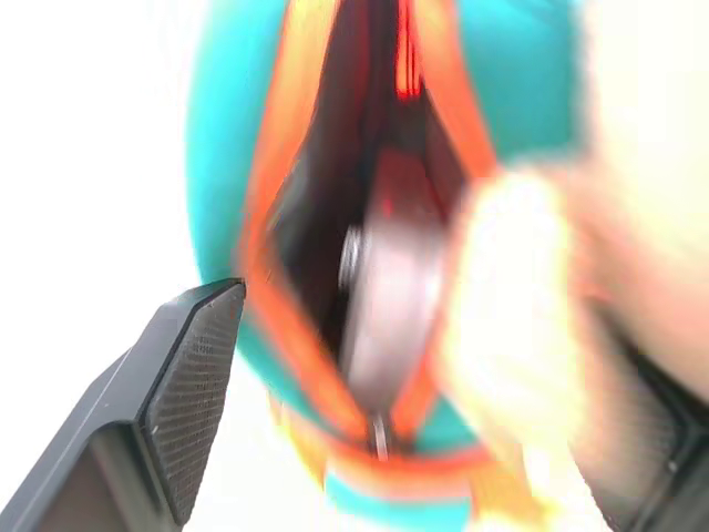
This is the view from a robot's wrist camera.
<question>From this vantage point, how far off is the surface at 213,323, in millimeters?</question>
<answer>84 mm or so.</answer>
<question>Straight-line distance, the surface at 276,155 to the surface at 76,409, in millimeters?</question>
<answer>Looks like 64 mm.</answer>
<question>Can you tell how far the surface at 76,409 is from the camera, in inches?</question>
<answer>The surface at 76,409 sits about 2.4 in away.</answer>
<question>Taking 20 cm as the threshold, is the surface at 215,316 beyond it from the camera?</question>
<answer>nope</answer>
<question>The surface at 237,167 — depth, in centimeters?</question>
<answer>Looks like 9.9 cm.</answer>
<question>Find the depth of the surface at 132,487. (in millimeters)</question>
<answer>60 mm.</answer>
